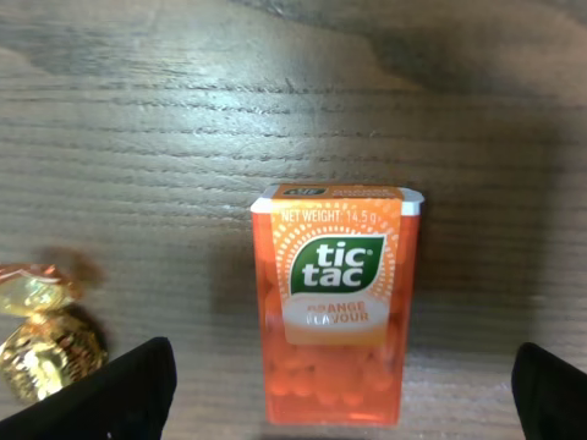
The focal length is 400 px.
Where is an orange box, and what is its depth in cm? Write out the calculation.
Pixel: (334, 230)
Opposite edges: (258, 303), (408, 306)
Size in pixels = √((408 − 258)² + (306 − 303)²) = 150 px
Actual size ≈ 3.5 cm
Distance from the camera = focal length × actual size / size in pixels = 400 × 3.5 / 150 = 9.3 cm
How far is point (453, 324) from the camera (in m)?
0.111
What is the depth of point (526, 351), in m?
0.088
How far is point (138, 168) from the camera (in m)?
0.099
